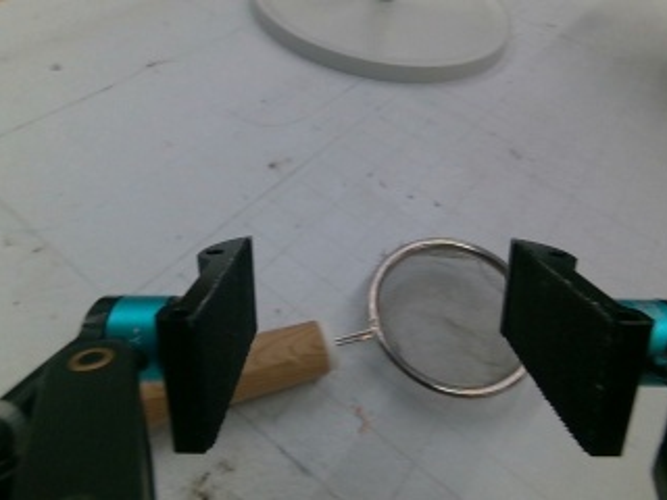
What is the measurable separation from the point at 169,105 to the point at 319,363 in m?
0.18

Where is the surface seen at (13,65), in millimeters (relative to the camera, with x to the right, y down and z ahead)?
(-192, -111, 271)

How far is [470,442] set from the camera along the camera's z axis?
16.5 cm

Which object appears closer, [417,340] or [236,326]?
[236,326]

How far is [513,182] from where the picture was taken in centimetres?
26.0

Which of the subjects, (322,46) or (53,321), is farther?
(322,46)

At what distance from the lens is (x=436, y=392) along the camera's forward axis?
17.5cm

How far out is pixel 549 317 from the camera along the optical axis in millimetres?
91

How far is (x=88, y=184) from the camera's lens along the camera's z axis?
0.722 ft

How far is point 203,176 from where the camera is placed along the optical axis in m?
0.23

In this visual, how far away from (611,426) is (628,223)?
215 millimetres

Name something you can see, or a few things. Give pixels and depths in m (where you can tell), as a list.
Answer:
- wooden handle (282, 361): 0.160 m
- strainer ring (442, 317)

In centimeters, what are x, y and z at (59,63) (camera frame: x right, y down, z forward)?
(-16.8, -11.5, 27.8)

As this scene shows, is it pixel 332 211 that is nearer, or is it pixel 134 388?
pixel 134 388

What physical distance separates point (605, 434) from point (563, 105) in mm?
304

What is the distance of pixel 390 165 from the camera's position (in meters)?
0.26

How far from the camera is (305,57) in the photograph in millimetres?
314

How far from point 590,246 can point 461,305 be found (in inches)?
3.50
